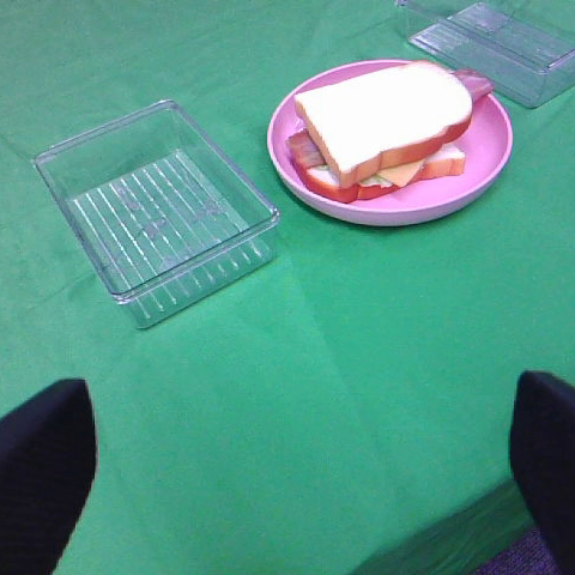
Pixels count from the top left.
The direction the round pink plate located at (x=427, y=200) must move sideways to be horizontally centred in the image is left.
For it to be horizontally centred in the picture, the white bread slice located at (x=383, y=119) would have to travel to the left.
